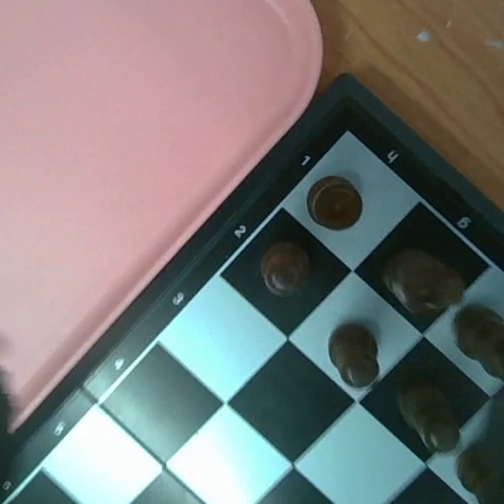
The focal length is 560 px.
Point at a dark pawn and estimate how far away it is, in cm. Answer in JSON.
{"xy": [351, 345], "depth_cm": 17.3}
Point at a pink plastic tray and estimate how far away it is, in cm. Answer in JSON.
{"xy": [48, 61], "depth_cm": 20.2}
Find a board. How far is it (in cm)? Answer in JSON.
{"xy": [206, 429], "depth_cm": 19.2}
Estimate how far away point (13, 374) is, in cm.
8.8
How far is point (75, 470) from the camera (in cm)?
19.7
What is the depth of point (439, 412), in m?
0.17
